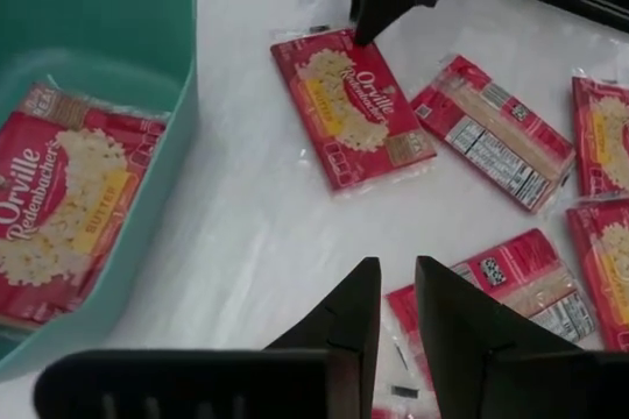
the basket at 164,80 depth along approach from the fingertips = 0.247m.
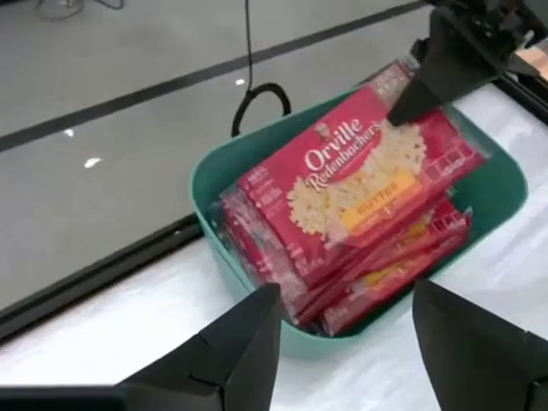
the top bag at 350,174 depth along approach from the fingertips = 0.219m.
